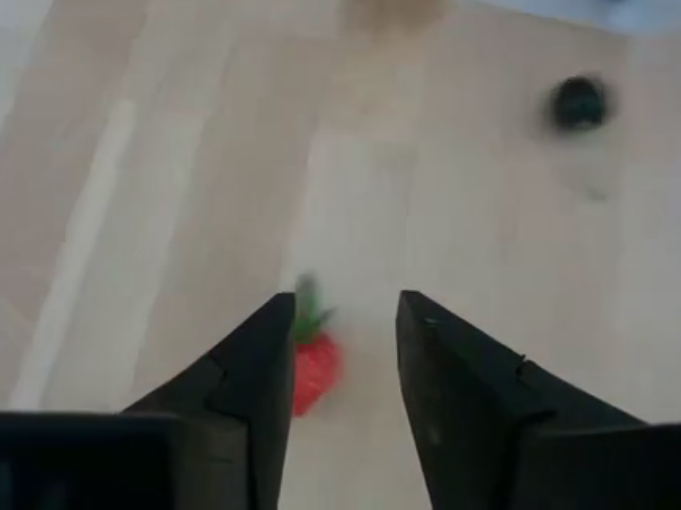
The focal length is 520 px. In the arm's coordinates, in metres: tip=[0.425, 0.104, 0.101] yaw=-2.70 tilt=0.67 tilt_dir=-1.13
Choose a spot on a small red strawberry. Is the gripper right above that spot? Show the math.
Small red strawberry: pixel (316, 370)
Where the gripper would land: (328, 352)
Error right in the image ≈ -0.005 m
Error up in the image ≈ -0.005 m
Image right, in the arm's axes = (cos(yaw), sin(yaw)) = (cos(-2.70), sin(-2.70)) = (-0.904, -0.427)
Image up, in the arm's axes = (-sin(yaw), cos(yaw)) = (0.427, -0.904)
Move = error right × image right + error up × image up = -0.005 × (-0.904, -0.427) + (-0.005) × (0.427, -0.904) = (0.002, 0.007) m
Goal = tip + move = (0.425, 0.104) + (0.002, 0.007) = (0.427, 0.111) m
Length of the move = √(0.002² + 0.007²) = 0.007 m
Lined up (within 0.02 m)? 0.007 < 0.02, so yes
